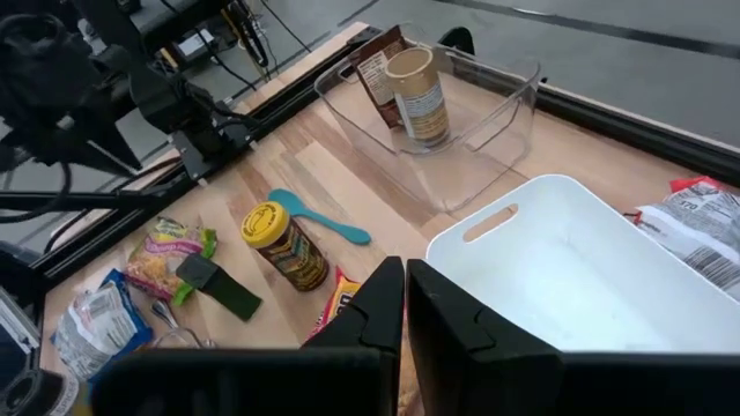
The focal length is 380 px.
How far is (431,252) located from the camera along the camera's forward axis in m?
0.311

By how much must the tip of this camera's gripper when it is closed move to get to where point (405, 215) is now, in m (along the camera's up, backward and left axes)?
(0.012, -0.342, -0.031)

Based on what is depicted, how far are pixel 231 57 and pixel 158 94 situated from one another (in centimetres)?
331.1

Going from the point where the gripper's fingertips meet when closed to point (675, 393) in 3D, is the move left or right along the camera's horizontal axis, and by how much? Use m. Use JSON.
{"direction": "right", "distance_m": 0.019}

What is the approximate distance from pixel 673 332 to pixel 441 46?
0.468 meters

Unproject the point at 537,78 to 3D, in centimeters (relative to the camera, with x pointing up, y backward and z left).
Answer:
(13.3, -37.8, -16.8)

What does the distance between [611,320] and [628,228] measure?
3.44 inches

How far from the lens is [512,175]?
43.4 centimetres

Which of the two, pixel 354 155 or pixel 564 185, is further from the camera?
pixel 354 155

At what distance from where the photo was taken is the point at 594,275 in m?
0.330

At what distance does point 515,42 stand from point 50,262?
7.894 feet

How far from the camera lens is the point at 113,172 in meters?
0.381

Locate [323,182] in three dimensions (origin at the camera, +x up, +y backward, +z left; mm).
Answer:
(40, -542, 68)

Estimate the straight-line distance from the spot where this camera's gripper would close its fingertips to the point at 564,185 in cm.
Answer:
25.5

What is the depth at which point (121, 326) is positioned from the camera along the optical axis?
447 mm

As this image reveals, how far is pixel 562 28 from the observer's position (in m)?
2.162

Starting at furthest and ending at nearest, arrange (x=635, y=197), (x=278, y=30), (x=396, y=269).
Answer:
(x=278, y=30)
(x=635, y=197)
(x=396, y=269)

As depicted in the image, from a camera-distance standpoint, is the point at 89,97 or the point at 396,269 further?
the point at 89,97

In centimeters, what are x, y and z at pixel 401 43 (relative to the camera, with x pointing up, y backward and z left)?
(22.0, -49.5, -4.2)

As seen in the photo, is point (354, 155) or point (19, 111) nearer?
point (19, 111)

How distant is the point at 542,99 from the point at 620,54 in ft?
6.058

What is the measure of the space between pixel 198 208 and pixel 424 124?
388 millimetres

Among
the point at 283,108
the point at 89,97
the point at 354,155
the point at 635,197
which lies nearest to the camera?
the point at 89,97

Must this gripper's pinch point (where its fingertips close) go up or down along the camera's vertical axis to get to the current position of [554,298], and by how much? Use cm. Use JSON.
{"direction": "down", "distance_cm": 6.0}

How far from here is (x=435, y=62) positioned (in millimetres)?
437

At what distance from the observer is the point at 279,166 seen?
1.983 feet

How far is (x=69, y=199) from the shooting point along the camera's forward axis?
21.49 inches
